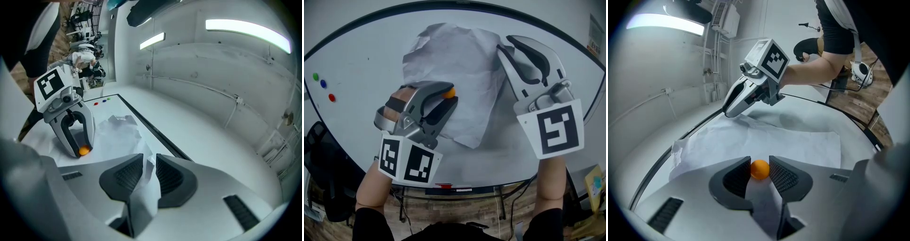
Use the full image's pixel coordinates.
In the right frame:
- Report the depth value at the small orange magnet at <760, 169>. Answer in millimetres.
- Around 98 millimetres
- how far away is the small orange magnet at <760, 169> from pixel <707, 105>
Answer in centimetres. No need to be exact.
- Around 183 centimetres
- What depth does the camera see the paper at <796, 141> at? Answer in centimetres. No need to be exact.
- Around 14 centimetres
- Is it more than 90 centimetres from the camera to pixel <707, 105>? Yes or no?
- Yes
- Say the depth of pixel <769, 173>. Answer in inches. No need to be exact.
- Around 4 inches
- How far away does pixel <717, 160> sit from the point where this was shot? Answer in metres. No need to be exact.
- Around 0.10 metres
